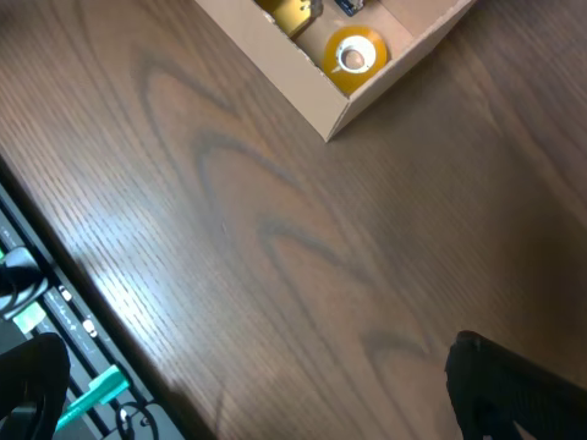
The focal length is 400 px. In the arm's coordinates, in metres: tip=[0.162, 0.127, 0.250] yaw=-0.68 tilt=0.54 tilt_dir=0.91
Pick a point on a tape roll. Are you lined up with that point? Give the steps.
Tape roll: pixel (357, 53)
Going straight down, the gripper lands at: (256, 289)
Error right in the image ≈ 0.091 m
Error up in the image ≈ 0.213 m
Image right, in the arm's axes = (cos(yaw), sin(yaw)) = (cos(-0.68), sin(-0.68)) = (0.778, -0.629)
Image up, in the arm's axes = (-sin(yaw), cos(yaw)) = (0.629, 0.778)
Move = error right × image right + error up × image up = 0.091 × (0.778, -0.629) + 0.213 × (0.629, 0.778) = (0.205, 0.108) m
New position = tip + move = (0.162, 0.127) + (0.205, 0.108) = (0.367, 0.235) m
Length of the move = √(0.205² + 0.108²) = 0.232 m
Lined up (within 0.02 m)? 0.232 ≥ 0.02, so no
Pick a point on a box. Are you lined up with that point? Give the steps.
Box: pixel (411, 22)
Going straight down, the gripper lands at: (256, 289)
Error right in the image ≈ 0.146 m
Error up in the image ≈ 0.248 m
Image right, in the arm's axes = (cos(yaw), sin(yaw)) = (cos(-0.68), sin(-0.68)) = (0.778, -0.629)
Image up, in the arm's axes = (-sin(yaw), cos(yaw)) = (0.629, 0.778)
Move = error right × image right + error up × image up = 0.146 × (0.778, -0.629) + 0.248 × (0.629, 0.778) = (0.270, 0.101) m
New position = tip + move = (0.162, 0.127) + (0.270, 0.101) = (0.432, 0.228) m
Length of the move = √(0.270² + 0.101²) = 0.288 m
Lined up (within 0.02 m)? 0.288 ≥ 0.02, so no
